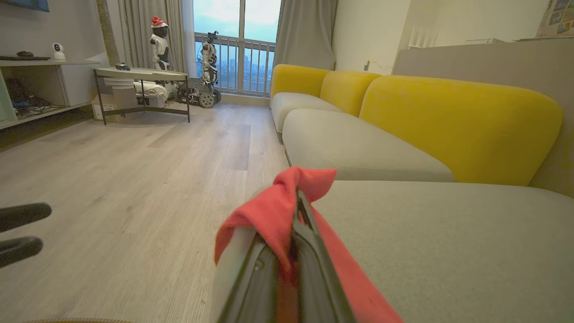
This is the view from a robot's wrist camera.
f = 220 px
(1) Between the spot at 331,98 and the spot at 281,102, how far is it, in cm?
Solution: 65 cm
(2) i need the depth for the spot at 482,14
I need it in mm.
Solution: 1425 mm
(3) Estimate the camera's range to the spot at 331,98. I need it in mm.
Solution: 2423 mm
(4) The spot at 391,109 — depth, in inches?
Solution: 54 in
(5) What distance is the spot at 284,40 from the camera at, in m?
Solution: 3.38 m
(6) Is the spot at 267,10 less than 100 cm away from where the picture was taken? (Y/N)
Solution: N
